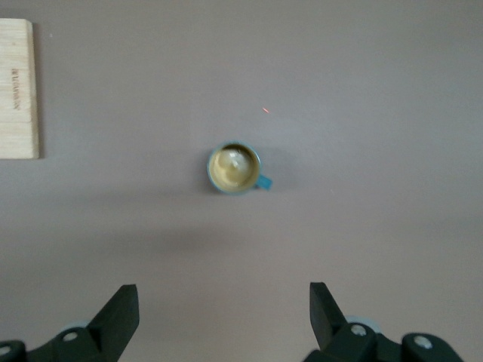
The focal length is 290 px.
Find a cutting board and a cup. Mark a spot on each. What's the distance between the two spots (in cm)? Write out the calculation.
Cutting board: pixel (19, 128), depth ≈ 51.1 cm
Cup: pixel (234, 166), depth ≈ 53.6 cm
Offset in the image plane ≈ 38.6 cm
Depth offset = 53.6 - 51.1 = 2.5 cm
Distance = √(offset in the image plane² + depth offset²) = √(38.6² + 2.5²) = 38.7 cm
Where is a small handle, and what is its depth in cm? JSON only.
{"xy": [264, 182], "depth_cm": 52.9}
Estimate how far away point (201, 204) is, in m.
0.54
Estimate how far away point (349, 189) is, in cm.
54.4
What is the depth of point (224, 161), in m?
0.53
